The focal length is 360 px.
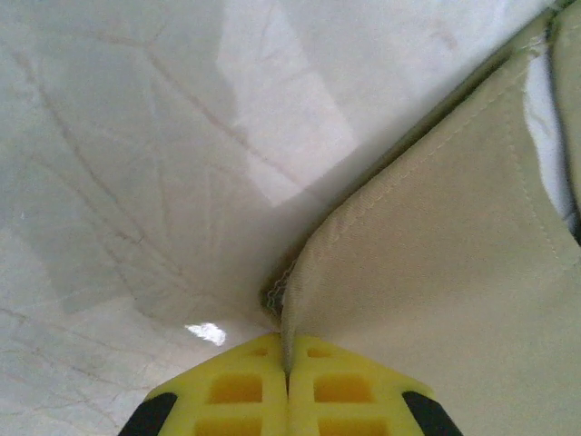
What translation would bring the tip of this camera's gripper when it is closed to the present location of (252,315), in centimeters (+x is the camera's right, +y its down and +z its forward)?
(-1.0, -0.8, 0.7)

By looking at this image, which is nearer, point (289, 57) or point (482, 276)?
point (289, 57)

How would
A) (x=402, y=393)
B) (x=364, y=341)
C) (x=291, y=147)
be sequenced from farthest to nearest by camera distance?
(x=364, y=341)
(x=291, y=147)
(x=402, y=393)

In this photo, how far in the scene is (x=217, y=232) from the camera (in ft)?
0.282

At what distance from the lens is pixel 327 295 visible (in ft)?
0.341

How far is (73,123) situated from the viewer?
66mm

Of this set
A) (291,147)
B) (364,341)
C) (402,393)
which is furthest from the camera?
(364,341)

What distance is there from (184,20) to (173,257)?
5.0 centimetres

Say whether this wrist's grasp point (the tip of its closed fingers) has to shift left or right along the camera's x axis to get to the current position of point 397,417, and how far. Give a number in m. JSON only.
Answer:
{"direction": "right", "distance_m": 0.017}

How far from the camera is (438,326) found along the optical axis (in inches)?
5.11

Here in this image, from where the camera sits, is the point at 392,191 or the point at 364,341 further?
the point at 364,341

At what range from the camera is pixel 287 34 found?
0.072 meters

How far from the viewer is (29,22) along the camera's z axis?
58 millimetres

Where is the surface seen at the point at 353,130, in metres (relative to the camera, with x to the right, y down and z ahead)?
(0.017, -0.022, 0.087)

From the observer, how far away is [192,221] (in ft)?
0.271

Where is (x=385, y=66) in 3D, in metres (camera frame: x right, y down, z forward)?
(0.023, -0.035, 0.082)

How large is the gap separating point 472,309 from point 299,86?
108 millimetres

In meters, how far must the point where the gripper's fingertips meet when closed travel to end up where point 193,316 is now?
0.027

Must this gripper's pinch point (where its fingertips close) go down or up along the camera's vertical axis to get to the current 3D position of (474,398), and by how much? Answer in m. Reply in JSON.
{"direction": "down", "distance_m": 0.047}

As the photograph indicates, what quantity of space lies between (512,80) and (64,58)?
10.7 centimetres

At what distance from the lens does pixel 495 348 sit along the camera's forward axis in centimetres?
15.0

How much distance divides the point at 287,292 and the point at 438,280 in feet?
0.185

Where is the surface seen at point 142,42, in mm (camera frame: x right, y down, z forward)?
(-26, -32, 64)

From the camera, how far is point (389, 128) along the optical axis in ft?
0.294

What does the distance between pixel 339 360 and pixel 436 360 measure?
8.3 cm

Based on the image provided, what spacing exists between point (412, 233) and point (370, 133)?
0.036 metres

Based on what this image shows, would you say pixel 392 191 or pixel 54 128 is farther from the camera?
pixel 392 191
